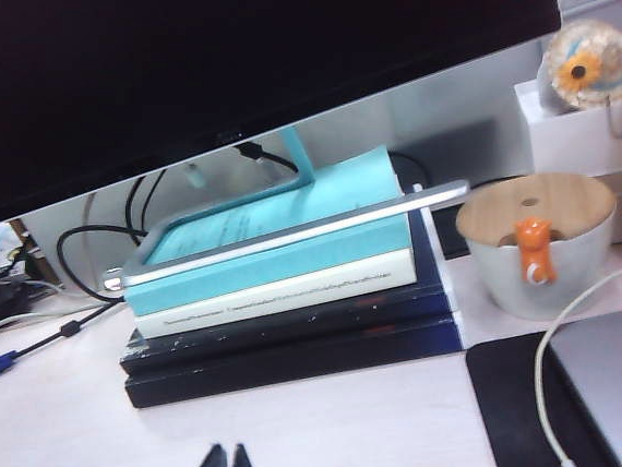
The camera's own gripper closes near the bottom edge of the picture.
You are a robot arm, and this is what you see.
Operator: how far the laptop at (586, 346) from gripper fingers
[A] 571 millimetres
[B] 153 millimetres
[C] 295 millimetres
Robot: C
Operator: How far in front of the end effector tip, along its axis, is the lid at (576, 202)?
[A] 126 millimetres
[B] 379 millimetres
[C] 182 millimetres
[D] 262 millimetres
Robot: D
Operator: left shift needed to align gripper with the lid at (576, 202)?
[A] No
[B] Yes
Robot: A
